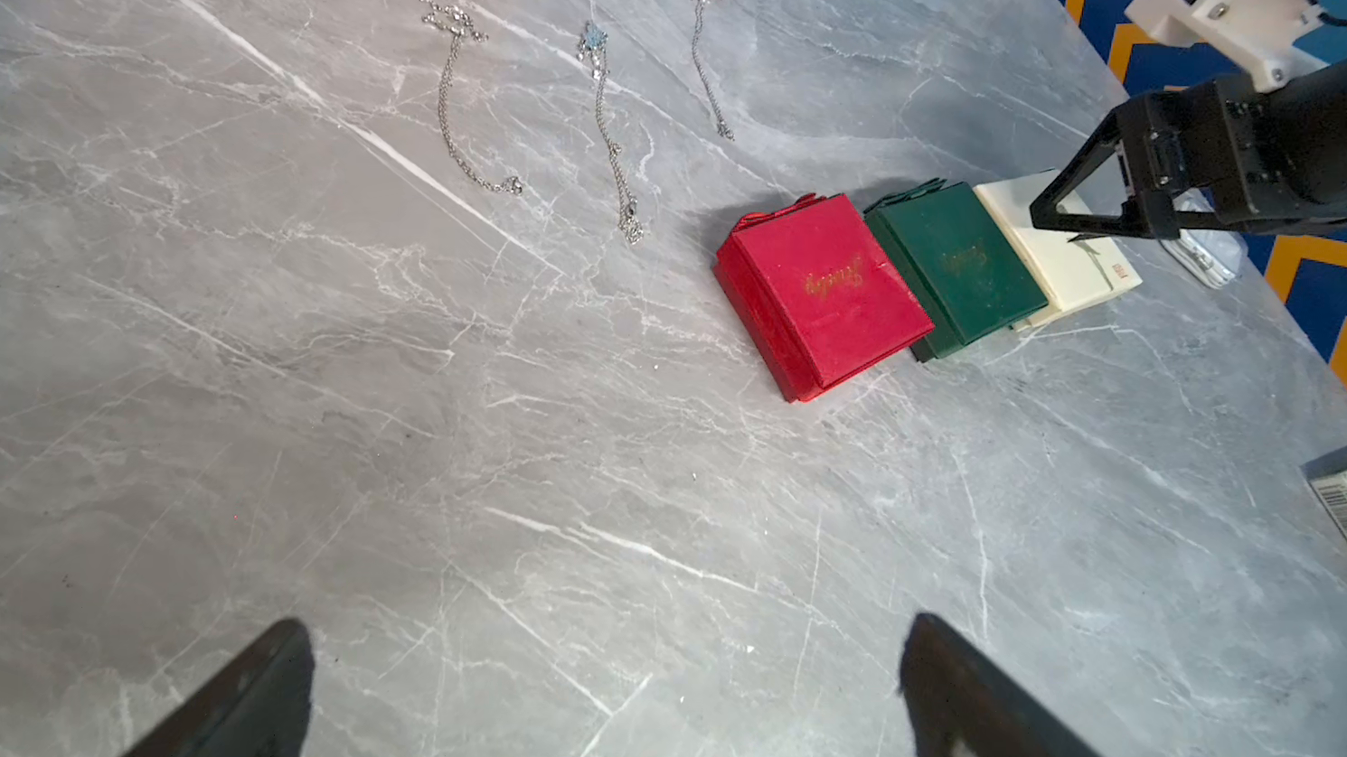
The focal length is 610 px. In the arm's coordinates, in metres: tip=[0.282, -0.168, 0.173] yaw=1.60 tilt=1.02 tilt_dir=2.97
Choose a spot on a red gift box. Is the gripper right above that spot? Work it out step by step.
Red gift box: at (825, 305)
Where the gripper would land: (480, 666)
Gap right in the image ≈ 0.151 m
Gap up in the image ≈ 0.148 m
Image right, in the arm's axes = (cos(yaw), sin(yaw)) = (cos(1.60), sin(1.60)) = (-0.029, 1.000)
Image up, in the arm's axes = (-sin(yaw), cos(yaw)) = (-1.000, -0.029)
Move = gap right × image right + gap up × image up = 0.151 × (-0.029, 1.000) + 0.148 × (-1.000, -0.029) = (-0.152, 0.147) m
New position = tip + move = (0.282, -0.168) + (-0.152, 0.147) = (0.130, -0.021) m
Distance to move = √((-0.152)² + 0.147²) = 0.211 m
Lined up (within 0.02 m)? 0.211 ≥ 0.02, so no
